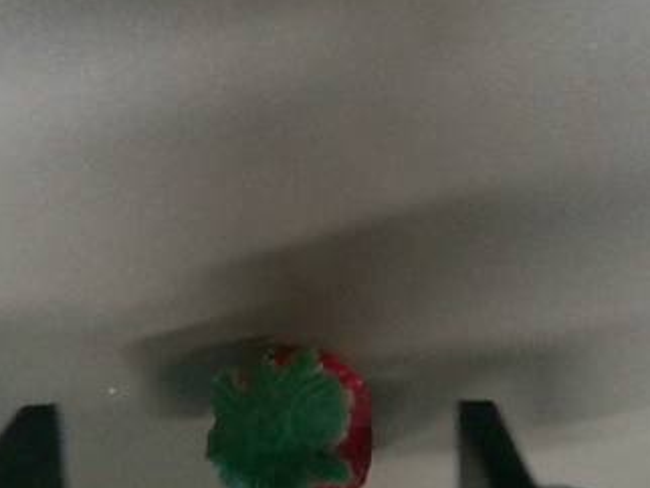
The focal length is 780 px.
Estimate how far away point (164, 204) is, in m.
0.144
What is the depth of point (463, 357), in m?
0.158
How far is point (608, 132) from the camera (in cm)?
13.6
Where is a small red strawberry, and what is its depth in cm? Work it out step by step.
Position in the image: (291, 440)
Edges: (208, 435), (370, 435)
Apparent size = 370 − 208 = 162 px
True size ≈ 3.2 cm
Distance = focal length × true size / apparent size = 780 × 3.2 / 162 = 15.4 cm
